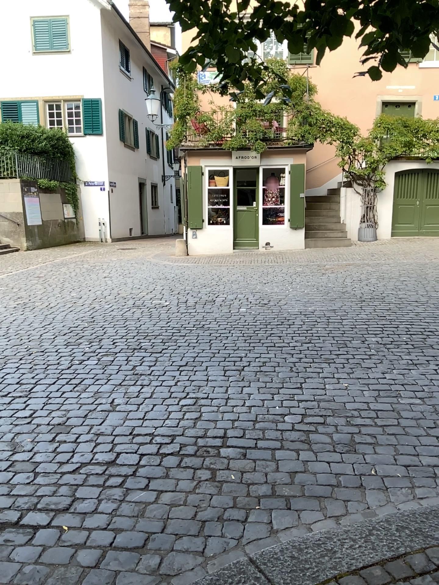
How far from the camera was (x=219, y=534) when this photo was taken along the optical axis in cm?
231

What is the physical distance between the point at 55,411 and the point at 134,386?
2.34ft

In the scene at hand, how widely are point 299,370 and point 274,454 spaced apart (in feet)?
4.84

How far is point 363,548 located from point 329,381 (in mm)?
2155

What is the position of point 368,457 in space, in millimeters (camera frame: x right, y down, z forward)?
(911, 1026, 2996)

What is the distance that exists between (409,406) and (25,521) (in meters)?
2.70

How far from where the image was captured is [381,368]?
14.5 ft

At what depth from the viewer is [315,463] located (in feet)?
9.65

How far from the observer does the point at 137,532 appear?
2344 mm

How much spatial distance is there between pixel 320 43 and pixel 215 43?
24.4 inches

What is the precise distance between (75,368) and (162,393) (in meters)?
1.13

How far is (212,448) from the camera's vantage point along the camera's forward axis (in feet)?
10.3

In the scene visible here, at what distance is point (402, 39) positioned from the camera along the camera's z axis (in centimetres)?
268

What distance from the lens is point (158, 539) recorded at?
2295 millimetres

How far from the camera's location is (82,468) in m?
2.92

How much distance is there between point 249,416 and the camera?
11.8 ft

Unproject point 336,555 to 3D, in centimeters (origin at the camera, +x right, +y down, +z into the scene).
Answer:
(48, 111, 203)

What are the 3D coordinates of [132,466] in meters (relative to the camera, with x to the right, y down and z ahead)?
(-0.53, 1.06, 2.94)
